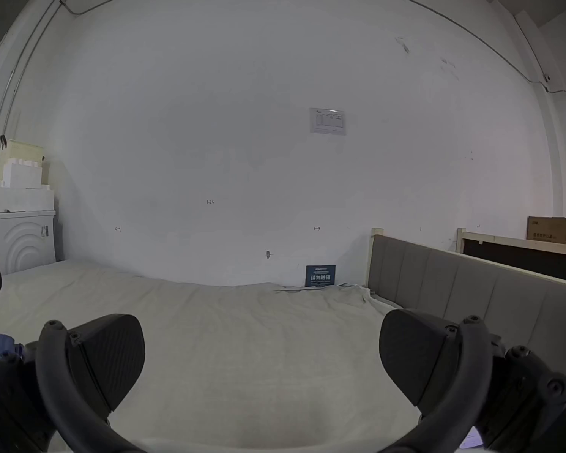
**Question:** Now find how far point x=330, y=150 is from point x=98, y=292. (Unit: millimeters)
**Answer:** 1439 millimeters

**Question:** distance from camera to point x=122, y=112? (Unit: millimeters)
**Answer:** 1041 millimeters

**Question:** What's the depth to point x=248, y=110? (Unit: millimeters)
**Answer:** 1123 millimeters

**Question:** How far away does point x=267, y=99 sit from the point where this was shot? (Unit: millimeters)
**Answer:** 1125 millimeters

